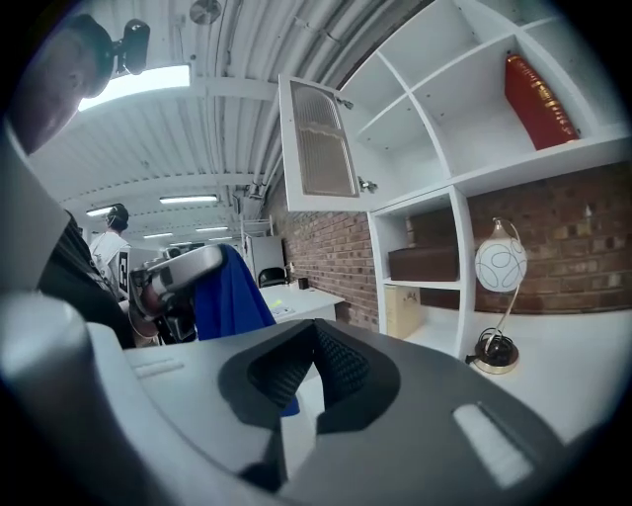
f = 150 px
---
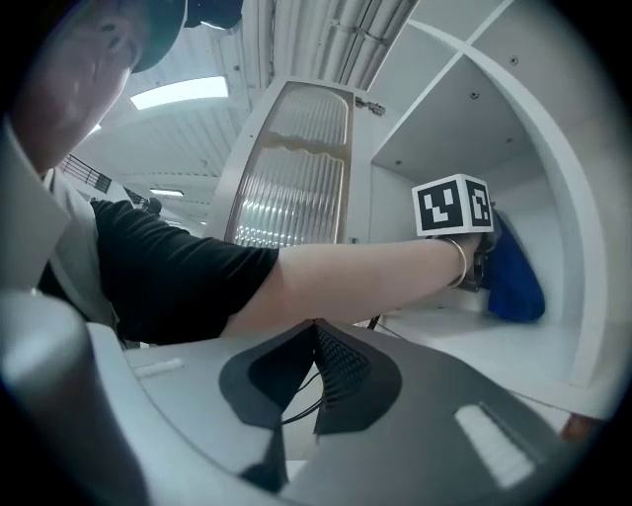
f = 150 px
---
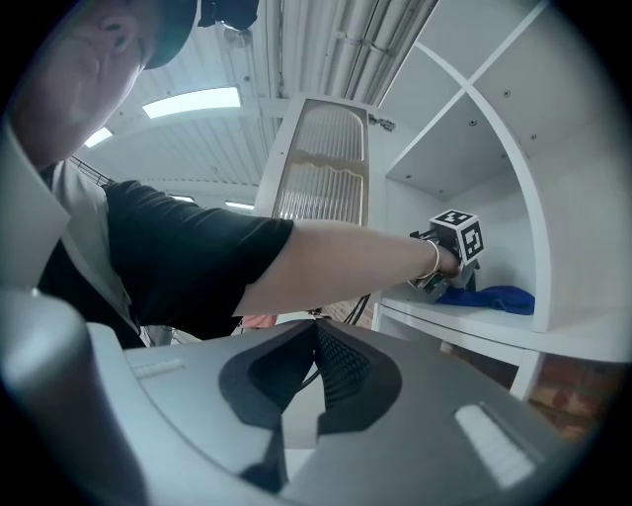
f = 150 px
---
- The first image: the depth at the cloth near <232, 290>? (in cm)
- 13.5 cm.
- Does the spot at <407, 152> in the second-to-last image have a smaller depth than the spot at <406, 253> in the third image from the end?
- Yep.
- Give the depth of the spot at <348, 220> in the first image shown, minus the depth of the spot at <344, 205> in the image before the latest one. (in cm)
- 82.7 cm.
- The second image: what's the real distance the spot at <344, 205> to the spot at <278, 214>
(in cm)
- 12.3 cm.
